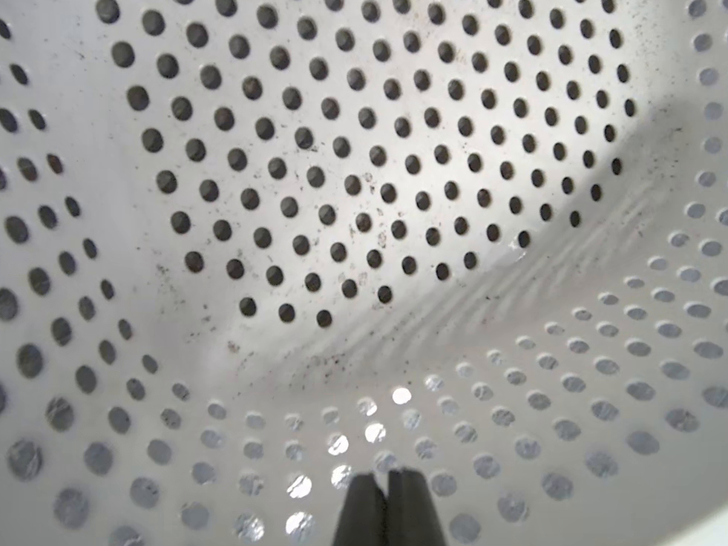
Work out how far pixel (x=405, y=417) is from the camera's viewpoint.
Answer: Its depth is about 154 millimetres.
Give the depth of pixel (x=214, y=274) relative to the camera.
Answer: Estimated at 156 millimetres.
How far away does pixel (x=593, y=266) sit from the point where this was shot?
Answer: It's roughly 178 millimetres from the lens.
